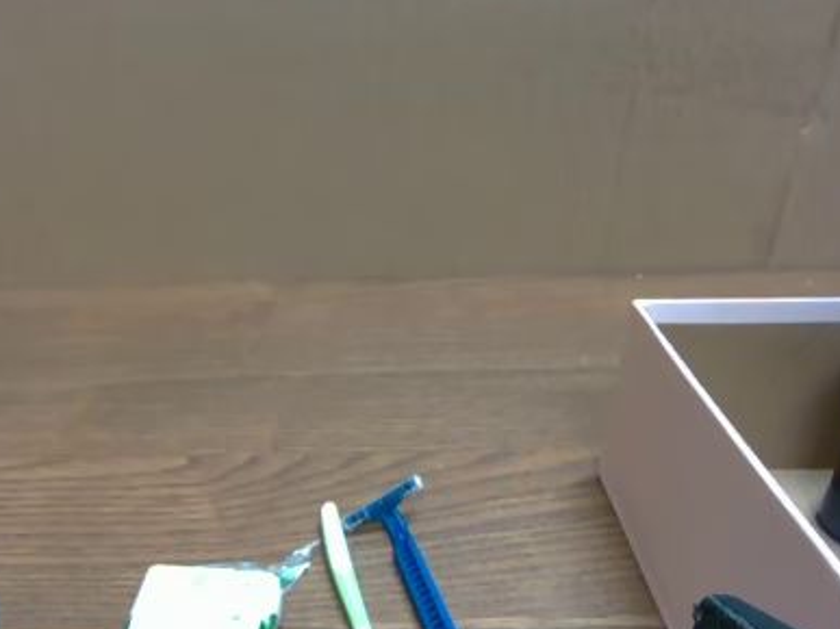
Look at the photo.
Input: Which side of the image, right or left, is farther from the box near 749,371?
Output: left
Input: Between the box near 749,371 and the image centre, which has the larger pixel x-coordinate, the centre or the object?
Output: the object
